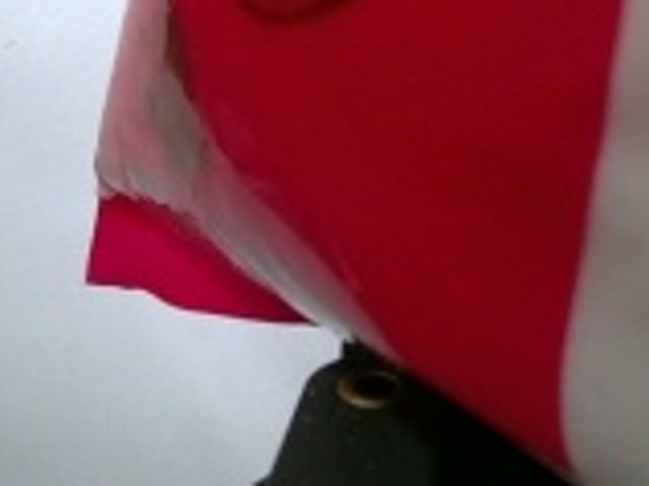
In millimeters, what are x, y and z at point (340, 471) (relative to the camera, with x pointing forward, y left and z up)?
(70, -1, -18)

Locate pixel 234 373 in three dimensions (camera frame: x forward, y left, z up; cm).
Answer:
(20.4, 2.0, -2.9)

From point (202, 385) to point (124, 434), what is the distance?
1.9 centimetres

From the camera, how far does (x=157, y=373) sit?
0.206 m

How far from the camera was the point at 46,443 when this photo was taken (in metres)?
0.194

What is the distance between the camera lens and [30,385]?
0.673 ft

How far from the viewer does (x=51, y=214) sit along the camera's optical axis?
0.244 m

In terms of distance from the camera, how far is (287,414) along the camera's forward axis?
19.6cm

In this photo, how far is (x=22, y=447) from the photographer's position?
0.194 m

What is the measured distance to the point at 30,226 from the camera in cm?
24.1

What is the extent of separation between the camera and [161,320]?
21.6 centimetres

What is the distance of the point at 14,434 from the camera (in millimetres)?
196

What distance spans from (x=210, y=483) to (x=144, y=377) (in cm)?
3.2

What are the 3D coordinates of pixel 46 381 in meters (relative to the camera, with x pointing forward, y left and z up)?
(0.205, 0.062, -0.031)
